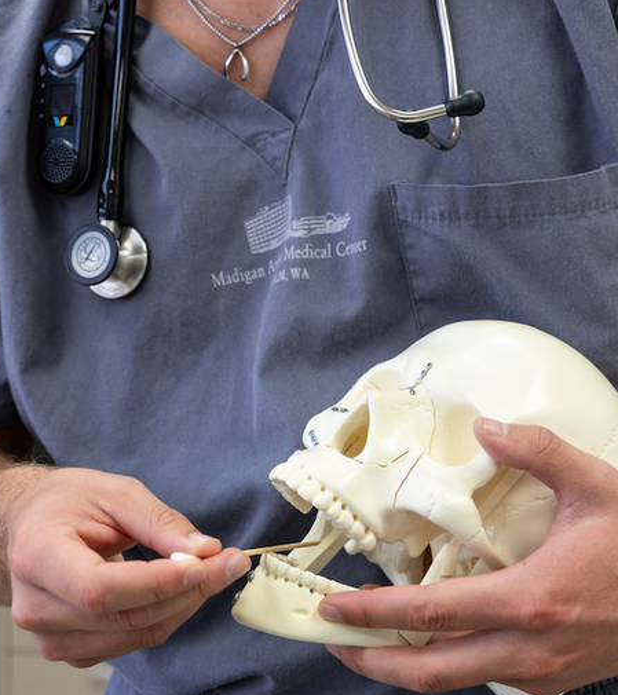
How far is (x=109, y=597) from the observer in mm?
778

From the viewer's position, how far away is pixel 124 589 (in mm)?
775

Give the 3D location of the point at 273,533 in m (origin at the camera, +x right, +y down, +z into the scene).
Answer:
(-0.02, 0.13, 0.94)

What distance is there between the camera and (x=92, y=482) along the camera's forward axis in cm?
87

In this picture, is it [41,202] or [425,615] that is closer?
[425,615]

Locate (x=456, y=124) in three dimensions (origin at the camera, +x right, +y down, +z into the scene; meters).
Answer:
(0.10, -0.15, 0.90)

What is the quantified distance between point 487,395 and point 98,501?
252 mm

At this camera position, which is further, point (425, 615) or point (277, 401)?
point (277, 401)

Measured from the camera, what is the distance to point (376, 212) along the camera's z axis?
0.92 meters

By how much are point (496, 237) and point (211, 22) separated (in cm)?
29

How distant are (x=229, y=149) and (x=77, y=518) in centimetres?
30

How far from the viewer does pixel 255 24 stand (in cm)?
102

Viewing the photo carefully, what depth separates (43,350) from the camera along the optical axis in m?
1.01

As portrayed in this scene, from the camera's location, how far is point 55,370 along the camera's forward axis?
101 centimetres

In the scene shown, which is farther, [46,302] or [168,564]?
[46,302]

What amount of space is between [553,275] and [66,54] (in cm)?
39

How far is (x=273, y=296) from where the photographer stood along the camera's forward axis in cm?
93

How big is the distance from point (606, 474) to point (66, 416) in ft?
1.42

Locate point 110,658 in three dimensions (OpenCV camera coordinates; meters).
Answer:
(-0.13, 0.20, 0.91)

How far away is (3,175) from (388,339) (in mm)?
307

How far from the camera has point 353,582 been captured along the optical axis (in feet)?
3.19
